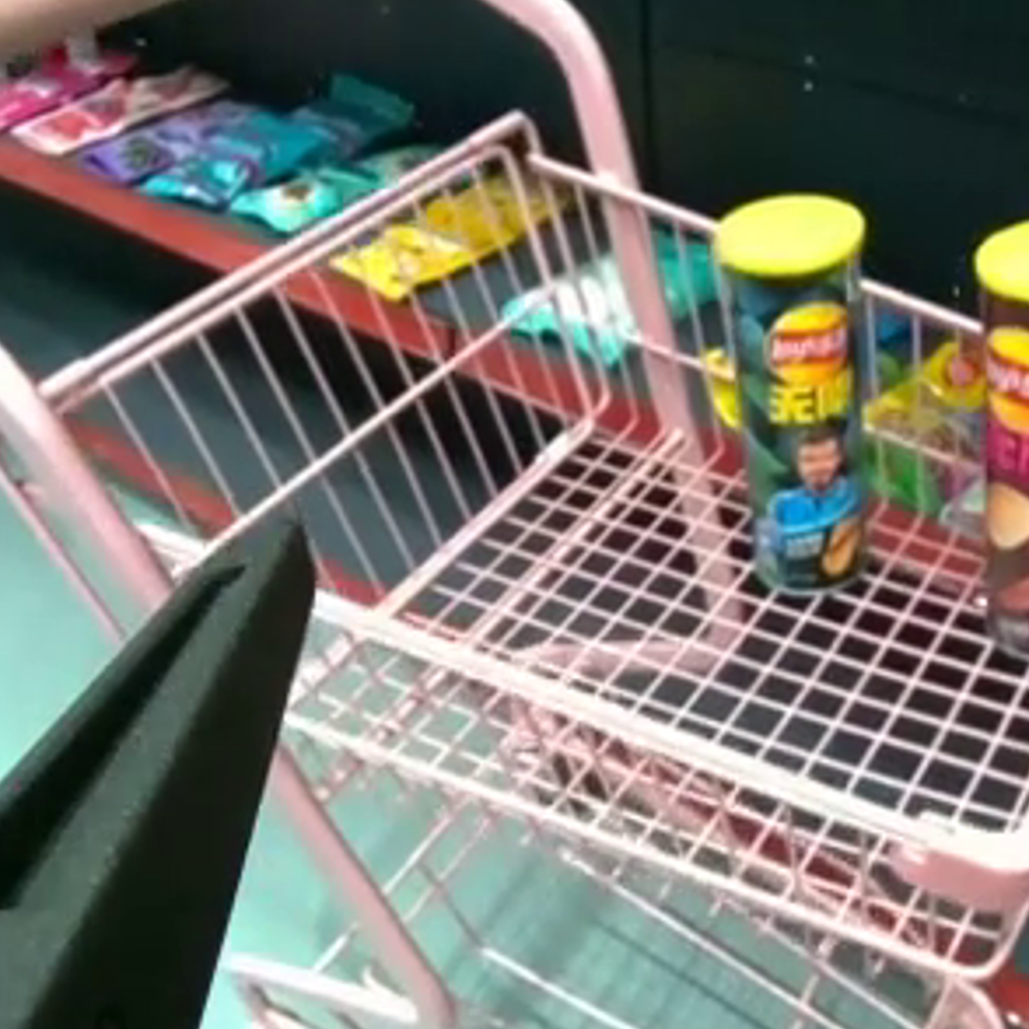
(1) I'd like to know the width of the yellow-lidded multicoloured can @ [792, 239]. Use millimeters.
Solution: 57
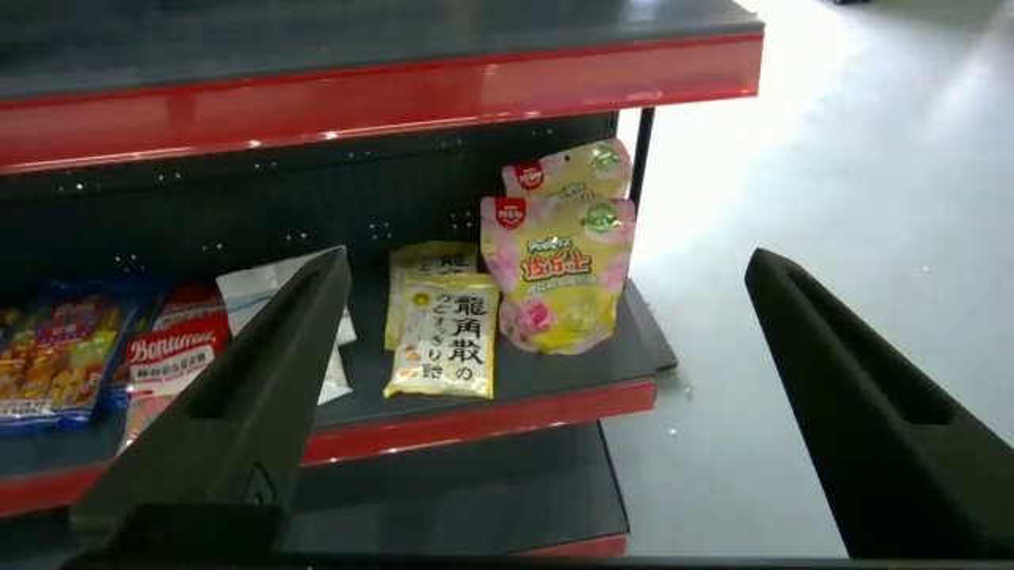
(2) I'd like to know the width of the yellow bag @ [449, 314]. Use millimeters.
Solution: 118
